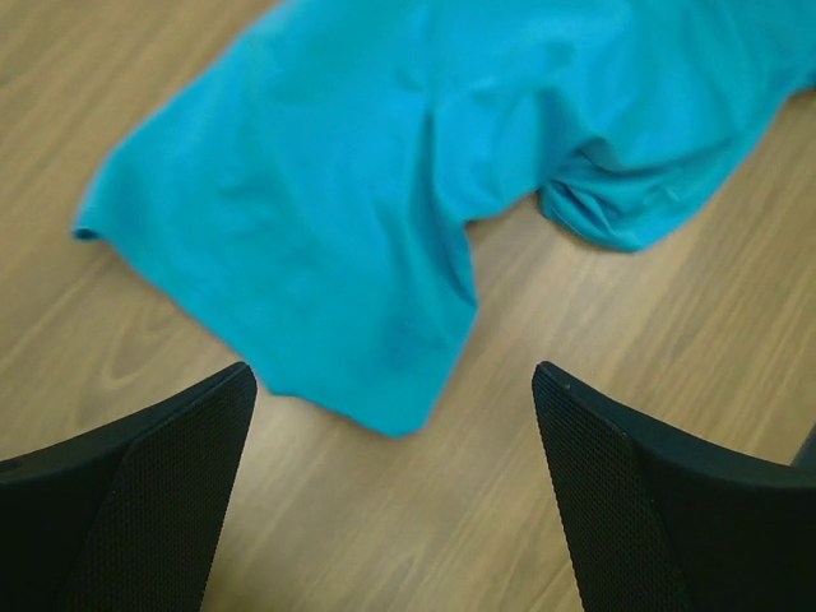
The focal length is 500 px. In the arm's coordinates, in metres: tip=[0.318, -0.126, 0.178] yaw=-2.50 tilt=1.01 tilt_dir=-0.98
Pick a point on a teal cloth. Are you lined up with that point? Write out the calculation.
Teal cloth: at (298, 196)
Spot straight below the gripper: (384, 371)
Offset right in the picture ≈ -0.054 m
Offset up in the picture ≈ 0.110 m
Picture right, in the arm's axes = (cos(yaw), sin(yaw)) = (cos(-2.50), sin(-2.50)) = (-0.801, -0.598)
Picture up, in the arm's axes = (-sin(yaw), cos(yaw)) = (0.598, -0.801)
Move = offset right × picture right + offset up × picture up = -0.054 × (-0.801, -0.598) + 0.110 × (0.598, -0.801) = (0.109, -0.056) m
Goal = tip + move = (0.318, -0.126) + (0.109, -0.056) = (0.427, -0.182) m
Length of the move = √(0.109² + (-0.056)²) = 0.123 m
Lined up (within 0.02 m)? 0.123 ≥ 0.02, so no
